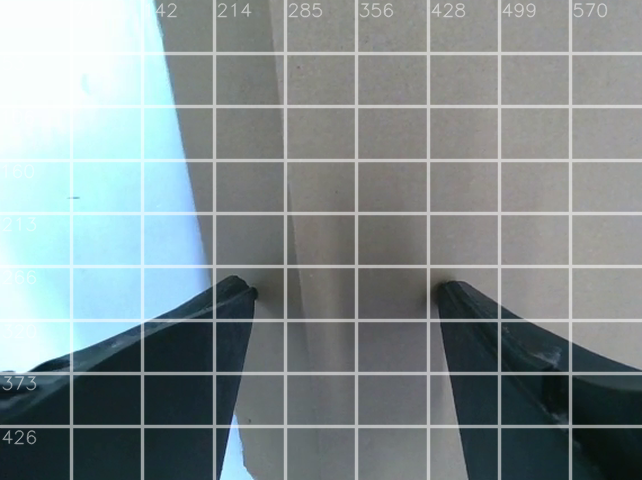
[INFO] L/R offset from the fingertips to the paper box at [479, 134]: 3.7 cm right
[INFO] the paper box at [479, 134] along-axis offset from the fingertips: 1.8 cm
